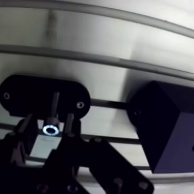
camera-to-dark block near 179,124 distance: 161 millimeters.
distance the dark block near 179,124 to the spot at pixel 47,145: 166 millimeters.
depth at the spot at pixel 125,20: 188 millimeters.
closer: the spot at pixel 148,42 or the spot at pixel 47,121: The spot at pixel 47,121.
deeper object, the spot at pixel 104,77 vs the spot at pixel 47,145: The spot at pixel 47,145.
